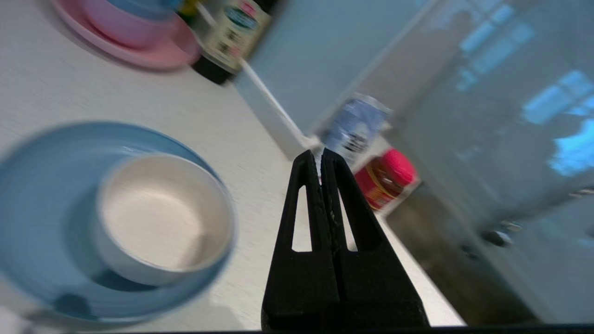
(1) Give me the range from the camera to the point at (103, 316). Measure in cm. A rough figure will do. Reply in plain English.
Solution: The point at (103, 316) has a depth from the camera of 22 cm.
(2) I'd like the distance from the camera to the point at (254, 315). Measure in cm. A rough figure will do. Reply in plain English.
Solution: The point at (254, 315) appears at a camera distance of 31 cm.
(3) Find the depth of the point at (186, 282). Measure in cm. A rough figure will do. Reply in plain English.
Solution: The z-distance from the camera to the point at (186, 282) is 28 cm.
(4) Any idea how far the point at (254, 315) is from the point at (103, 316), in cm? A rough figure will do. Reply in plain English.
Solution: As the crow flies, the point at (254, 315) to the point at (103, 316) is 14 cm.
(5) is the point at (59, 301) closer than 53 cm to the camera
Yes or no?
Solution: Yes.
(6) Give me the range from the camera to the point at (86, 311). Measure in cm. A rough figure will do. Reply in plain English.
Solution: The point at (86, 311) has a depth from the camera of 22 cm.
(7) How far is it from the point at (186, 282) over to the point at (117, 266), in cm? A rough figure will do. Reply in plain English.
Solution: Going straight from the point at (186, 282) to the point at (117, 266) covers 6 cm.
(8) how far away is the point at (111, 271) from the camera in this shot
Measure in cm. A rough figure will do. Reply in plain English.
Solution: Relative to the camera, the point at (111, 271) sits at a depth of 26 cm.
